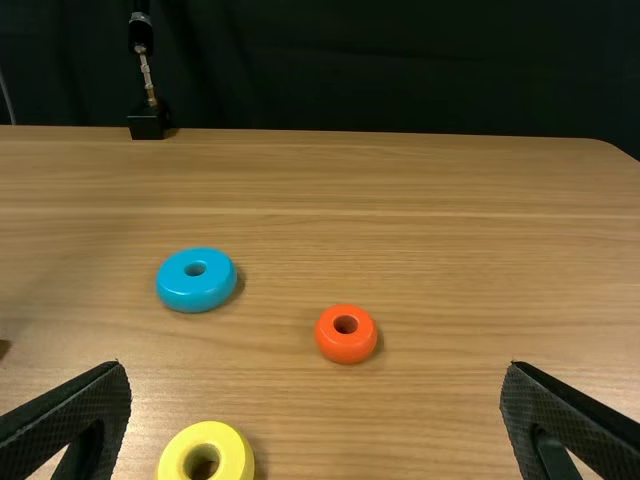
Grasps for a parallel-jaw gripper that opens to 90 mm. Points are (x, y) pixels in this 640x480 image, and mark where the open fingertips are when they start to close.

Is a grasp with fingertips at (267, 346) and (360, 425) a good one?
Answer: No

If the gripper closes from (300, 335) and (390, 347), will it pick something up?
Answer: Yes

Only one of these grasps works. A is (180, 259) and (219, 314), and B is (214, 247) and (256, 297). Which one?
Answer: A

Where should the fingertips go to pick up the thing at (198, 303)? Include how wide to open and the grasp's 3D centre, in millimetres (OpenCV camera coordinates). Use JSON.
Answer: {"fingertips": [[144, 297], [248, 274]], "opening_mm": 84, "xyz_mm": [-94, 36, 316]}

